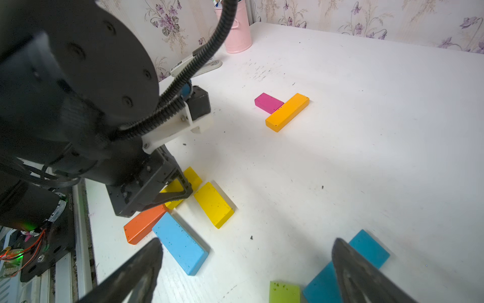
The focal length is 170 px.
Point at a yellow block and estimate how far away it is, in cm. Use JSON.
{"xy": [298, 102], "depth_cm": 32.6}
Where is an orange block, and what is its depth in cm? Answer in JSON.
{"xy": [138, 227], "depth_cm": 24.5}
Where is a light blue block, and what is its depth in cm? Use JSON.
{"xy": [185, 249], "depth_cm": 21.2}
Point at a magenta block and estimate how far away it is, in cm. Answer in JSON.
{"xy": [266, 102], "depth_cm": 34.7}
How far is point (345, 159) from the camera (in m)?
0.250
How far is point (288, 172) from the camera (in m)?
0.258
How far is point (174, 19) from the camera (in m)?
0.565
